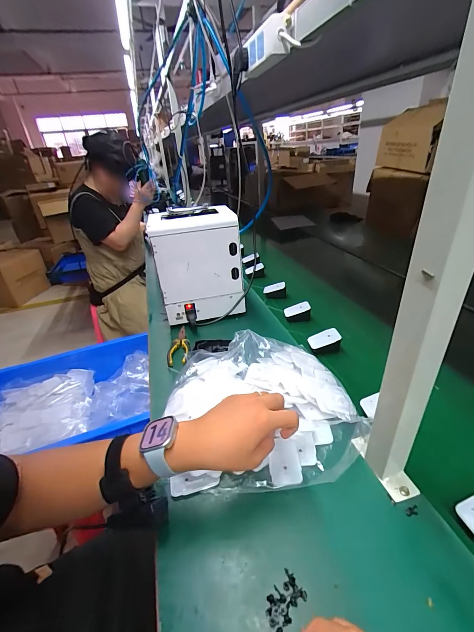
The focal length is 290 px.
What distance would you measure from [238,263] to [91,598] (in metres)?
0.661

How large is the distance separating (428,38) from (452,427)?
822 mm

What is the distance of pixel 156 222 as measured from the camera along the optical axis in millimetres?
698

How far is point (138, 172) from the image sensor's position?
1.301m

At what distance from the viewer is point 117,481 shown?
34.5cm

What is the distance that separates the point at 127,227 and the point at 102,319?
1.701ft

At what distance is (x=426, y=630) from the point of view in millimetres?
281

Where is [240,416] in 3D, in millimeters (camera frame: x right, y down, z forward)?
(4, 120, 354)

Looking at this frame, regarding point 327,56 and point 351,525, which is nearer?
point 351,525

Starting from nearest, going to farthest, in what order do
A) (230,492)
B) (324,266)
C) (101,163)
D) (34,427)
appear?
(230,492)
(34,427)
(101,163)
(324,266)

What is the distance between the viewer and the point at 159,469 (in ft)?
1.110

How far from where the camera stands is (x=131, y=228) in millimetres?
1367

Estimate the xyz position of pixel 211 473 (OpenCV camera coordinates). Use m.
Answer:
(-0.037, 0.228, 0.428)

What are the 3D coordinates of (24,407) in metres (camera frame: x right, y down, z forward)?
(-0.588, 0.252, 0.818)

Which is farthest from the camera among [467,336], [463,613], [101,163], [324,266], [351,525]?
[324,266]

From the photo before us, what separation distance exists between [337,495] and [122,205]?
1.505m

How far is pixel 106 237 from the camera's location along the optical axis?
4.364ft

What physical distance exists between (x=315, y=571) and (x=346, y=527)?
0.063 meters

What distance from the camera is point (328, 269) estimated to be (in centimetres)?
251.7

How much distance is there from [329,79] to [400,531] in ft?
4.272

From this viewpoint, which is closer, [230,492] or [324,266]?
[230,492]

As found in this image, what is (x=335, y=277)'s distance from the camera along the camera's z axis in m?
2.520

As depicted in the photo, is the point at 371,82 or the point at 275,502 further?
the point at 371,82
